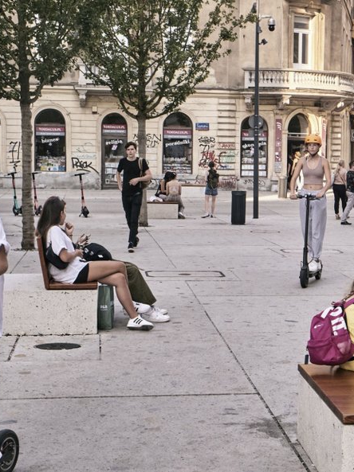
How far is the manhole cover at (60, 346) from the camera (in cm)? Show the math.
Edge pixels: (34, 346), (80, 346)
True span ≈ 37.9 cm
Span in the image = 80 − 34 = 46 px
Focal length ≈ 830 px
Depth = focal length × true span / span in the image = 830 × 37.9 / 46 = 683.8 cm
